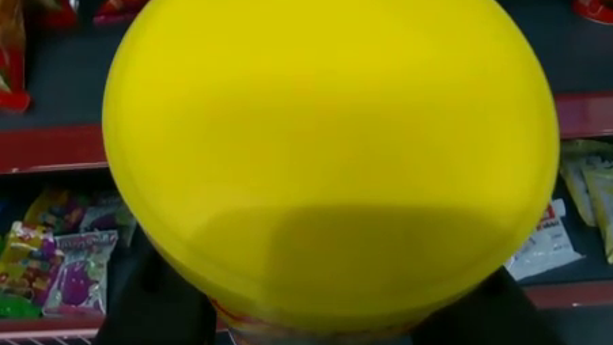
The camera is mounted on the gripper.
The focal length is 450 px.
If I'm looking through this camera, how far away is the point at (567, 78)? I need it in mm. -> 433 millimetres
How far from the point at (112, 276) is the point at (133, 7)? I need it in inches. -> 17.8 inches
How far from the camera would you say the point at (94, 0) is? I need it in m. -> 0.508 metres
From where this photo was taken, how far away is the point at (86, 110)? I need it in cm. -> 38.5 centimetres
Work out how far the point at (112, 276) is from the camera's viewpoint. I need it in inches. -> 28.3 inches
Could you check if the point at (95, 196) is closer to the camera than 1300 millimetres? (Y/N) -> Y
